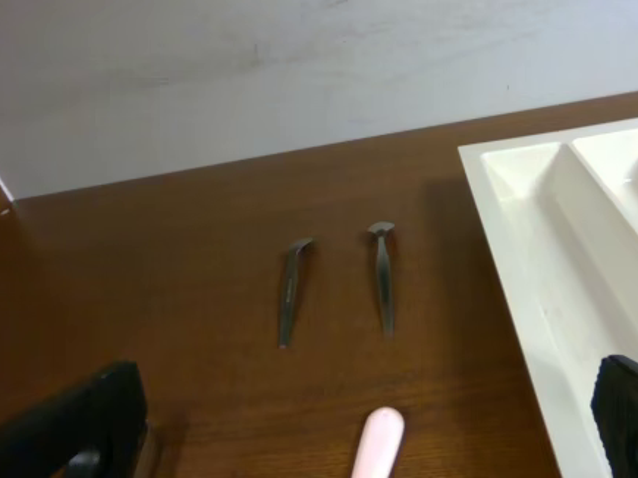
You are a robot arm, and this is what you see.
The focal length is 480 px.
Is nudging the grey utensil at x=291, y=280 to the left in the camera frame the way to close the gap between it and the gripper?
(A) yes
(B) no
B
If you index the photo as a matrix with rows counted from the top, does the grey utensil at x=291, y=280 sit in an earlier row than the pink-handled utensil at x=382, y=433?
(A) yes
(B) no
A
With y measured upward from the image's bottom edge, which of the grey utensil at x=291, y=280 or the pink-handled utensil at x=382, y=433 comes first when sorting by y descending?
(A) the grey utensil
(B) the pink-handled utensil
A
